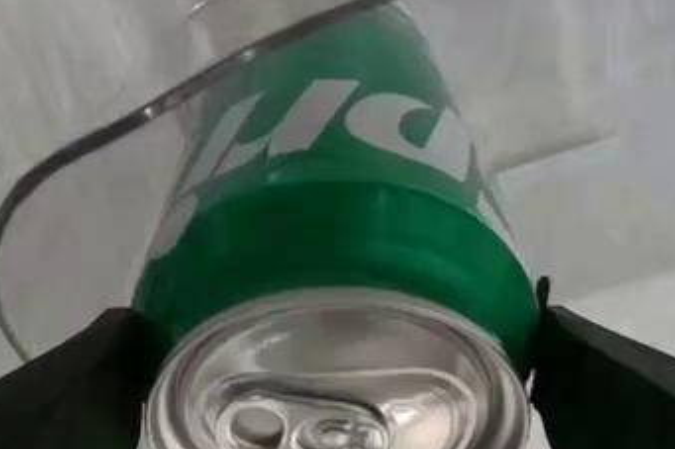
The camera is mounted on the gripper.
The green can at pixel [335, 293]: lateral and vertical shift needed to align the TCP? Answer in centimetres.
0.4 to the left; 1.7 up
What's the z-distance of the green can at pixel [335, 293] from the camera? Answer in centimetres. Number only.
8.5
